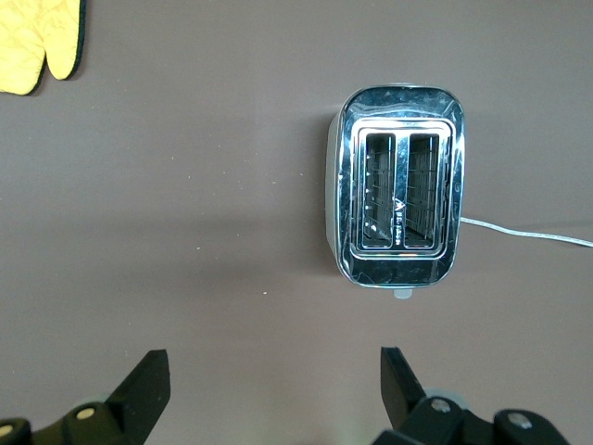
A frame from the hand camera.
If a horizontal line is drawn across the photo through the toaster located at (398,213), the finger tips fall below it.
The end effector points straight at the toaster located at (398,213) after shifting 5.4 in to the right and 1.6 in up.
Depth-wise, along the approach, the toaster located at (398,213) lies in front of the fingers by 11.1 in.
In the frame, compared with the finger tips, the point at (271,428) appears lower.
